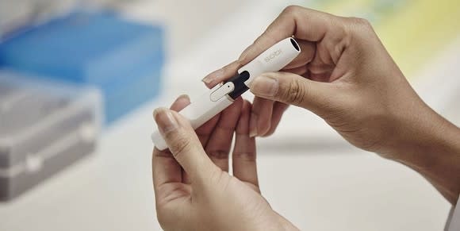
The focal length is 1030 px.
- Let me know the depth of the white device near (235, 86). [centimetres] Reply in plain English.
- The camera is separated from the white device near (235, 86) by 72.5 cm.
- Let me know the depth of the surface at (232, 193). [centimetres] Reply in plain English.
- The camera is separated from the surface at (232, 193) by 70.9 cm.
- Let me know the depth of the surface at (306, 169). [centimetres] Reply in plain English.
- The camera is separated from the surface at (306, 169) by 97.9 cm.
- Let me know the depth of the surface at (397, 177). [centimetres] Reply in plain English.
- The camera is separated from the surface at (397, 177) by 95.5 cm.
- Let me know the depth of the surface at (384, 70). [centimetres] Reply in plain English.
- The camera is separated from the surface at (384, 70) by 76.1 cm.
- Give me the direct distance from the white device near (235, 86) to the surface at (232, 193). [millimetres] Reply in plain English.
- Measured in 3D, the distance from the white device near (235, 86) to the surface at (232, 193) is 76 mm.
